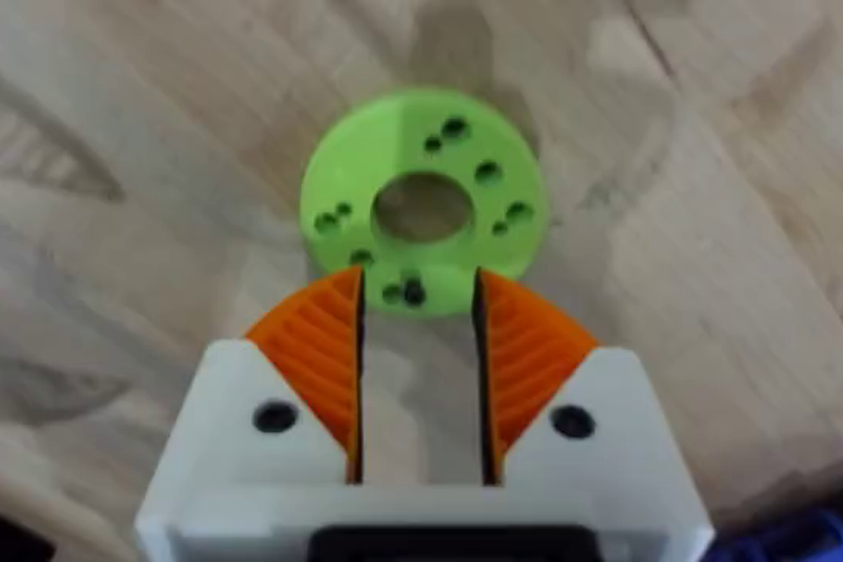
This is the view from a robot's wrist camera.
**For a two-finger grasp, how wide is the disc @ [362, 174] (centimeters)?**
8.9 cm

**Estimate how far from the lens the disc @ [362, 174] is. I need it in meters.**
0.200 m

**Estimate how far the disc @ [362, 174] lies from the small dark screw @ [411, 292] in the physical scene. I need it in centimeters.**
5.0 cm

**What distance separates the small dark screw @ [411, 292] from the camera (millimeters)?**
221 mm

